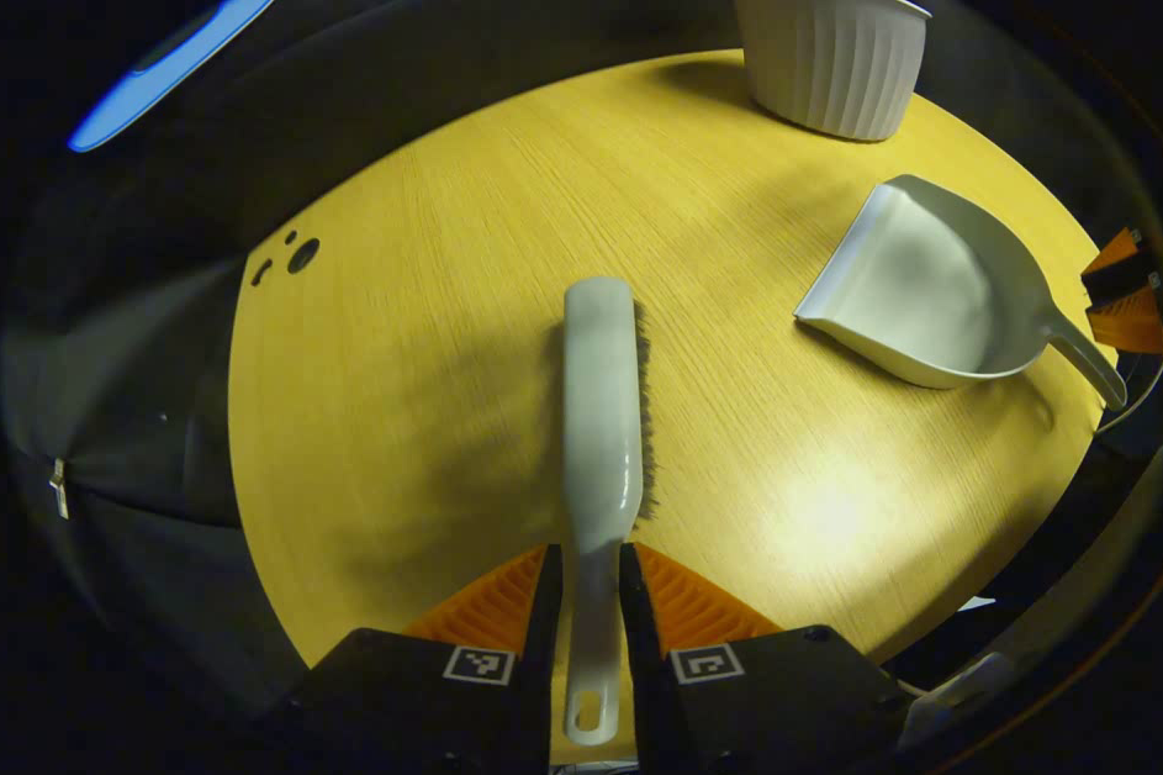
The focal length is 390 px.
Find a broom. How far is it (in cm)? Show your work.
Pixel: (599, 402)
Endpoints: (565, 512), (638, 512)
Span in pixels = 638 - 565 = 73 px
Actual span: about 3.2 cm
Distance from the camera = focal length * actual span / span in pixels = 390 * 3.2 / 73 = 17.1 cm
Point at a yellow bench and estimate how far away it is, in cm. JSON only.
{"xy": [407, 415], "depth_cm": 26.1}
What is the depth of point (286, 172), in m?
0.323
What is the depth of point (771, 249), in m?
0.241
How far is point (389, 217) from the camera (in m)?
0.348
